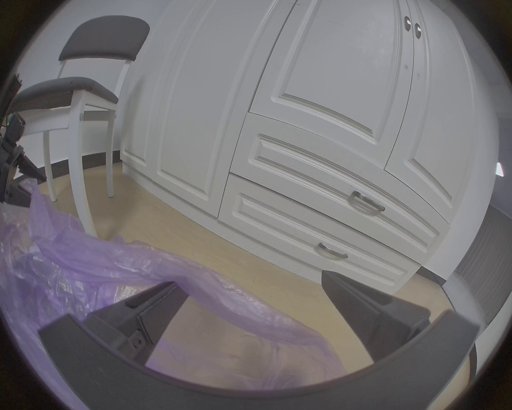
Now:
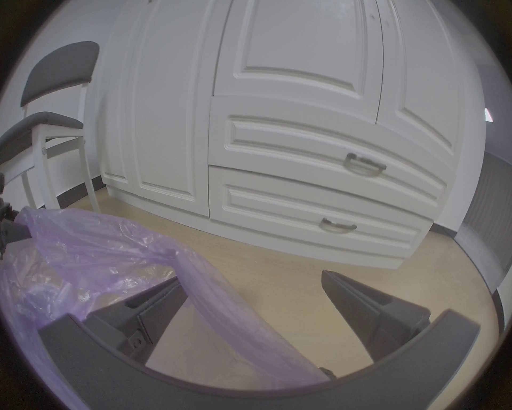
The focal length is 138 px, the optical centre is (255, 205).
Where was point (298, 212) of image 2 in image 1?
[299, 233]
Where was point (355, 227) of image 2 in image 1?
[347, 256]
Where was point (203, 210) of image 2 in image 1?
[213, 210]
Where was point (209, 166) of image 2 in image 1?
[229, 174]
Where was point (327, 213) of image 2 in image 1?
[324, 239]
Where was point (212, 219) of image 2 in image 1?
[219, 220]
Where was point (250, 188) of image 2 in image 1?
[261, 201]
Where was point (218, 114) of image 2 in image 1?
[249, 130]
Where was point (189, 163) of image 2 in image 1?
[212, 165]
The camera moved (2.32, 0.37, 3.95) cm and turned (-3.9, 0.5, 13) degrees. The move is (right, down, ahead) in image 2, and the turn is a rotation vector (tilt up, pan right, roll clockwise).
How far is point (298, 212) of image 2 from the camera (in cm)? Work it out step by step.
In image 1: (299, 233)
Lens distortion: small
Corrected for the turn = (299, 233) rotated by (3.9, -0.5, -13) degrees = (301, 213)
Parallax in x = 301 - 298 = 3 px, too small to triangulate
Depth ≈ 37.0 cm
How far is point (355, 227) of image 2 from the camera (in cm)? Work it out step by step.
In image 1: (347, 256)
Lens distortion: too large to triangulate
Depth ≈ 34.2 cm
